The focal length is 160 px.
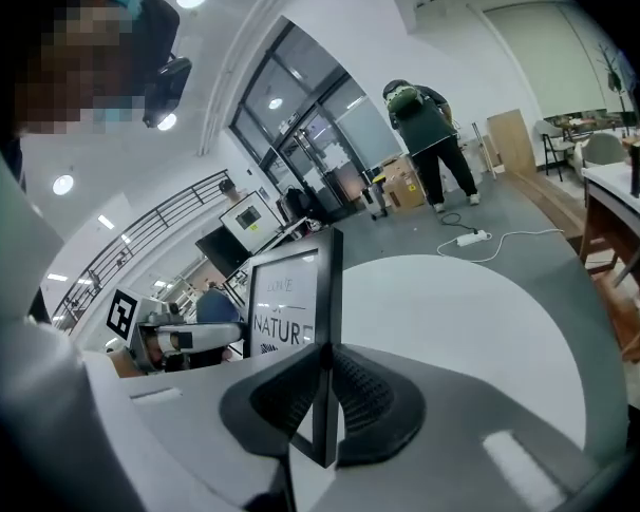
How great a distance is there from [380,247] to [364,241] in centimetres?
46.6

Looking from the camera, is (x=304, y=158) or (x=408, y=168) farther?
(x=304, y=158)

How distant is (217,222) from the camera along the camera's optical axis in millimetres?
4607

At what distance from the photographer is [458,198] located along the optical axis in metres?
1.51

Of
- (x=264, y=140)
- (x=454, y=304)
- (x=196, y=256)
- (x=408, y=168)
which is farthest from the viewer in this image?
(x=196, y=256)

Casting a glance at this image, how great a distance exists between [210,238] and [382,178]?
2836 mm

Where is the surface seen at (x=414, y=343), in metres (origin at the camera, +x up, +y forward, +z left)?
(-0.104, 0.158, -0.113)

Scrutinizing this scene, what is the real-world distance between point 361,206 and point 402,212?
1.62 metres

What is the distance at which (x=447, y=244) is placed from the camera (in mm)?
1118

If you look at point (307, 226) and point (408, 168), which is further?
point (307, 226)

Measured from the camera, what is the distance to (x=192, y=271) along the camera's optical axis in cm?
469.0

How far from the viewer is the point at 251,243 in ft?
4.70

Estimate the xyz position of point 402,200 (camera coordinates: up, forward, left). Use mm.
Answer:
(844, 2146, -1220)

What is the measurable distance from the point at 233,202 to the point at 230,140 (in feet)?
12.74

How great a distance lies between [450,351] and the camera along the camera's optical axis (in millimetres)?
122

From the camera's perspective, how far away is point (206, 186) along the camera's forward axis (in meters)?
4.42

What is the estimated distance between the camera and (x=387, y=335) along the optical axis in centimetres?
19.4

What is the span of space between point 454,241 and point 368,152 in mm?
2631

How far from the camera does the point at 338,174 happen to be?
3.49 m

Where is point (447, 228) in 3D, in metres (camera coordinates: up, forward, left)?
(0.278, 1.274, -1.213)

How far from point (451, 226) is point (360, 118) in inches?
104.53

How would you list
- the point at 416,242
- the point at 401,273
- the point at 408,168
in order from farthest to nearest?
the point at 408,168 > the point at 416,242 > the point at 401,273
